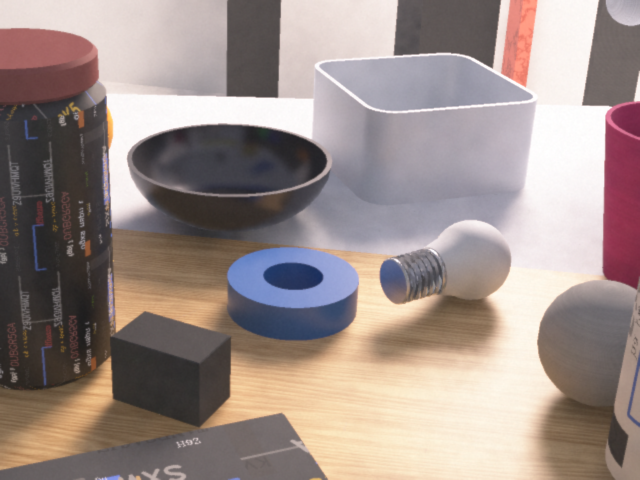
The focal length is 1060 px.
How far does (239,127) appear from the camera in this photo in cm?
71.6

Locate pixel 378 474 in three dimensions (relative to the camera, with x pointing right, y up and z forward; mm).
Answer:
(24, -98, 443)

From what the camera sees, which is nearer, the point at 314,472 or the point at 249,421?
the point at 314,472

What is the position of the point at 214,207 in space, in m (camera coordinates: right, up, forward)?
(-0.060, 0.019, 0.608)

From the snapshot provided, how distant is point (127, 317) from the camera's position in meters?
0.551

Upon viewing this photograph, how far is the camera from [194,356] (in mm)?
457

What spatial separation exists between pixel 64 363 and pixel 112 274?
4.7 cm

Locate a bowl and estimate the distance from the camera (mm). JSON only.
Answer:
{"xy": [229, 172], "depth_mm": 713}

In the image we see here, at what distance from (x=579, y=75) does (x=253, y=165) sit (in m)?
3.022

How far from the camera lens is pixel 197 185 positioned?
701 mm

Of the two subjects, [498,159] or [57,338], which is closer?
[57,338]

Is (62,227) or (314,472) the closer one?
(314,472)

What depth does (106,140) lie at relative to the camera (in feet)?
1.532

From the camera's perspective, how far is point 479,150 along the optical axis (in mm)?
712

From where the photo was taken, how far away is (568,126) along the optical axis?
2.858ft

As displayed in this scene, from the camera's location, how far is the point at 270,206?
0.615 m

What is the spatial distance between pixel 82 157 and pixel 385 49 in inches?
128.73

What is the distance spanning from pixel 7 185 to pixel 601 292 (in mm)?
262
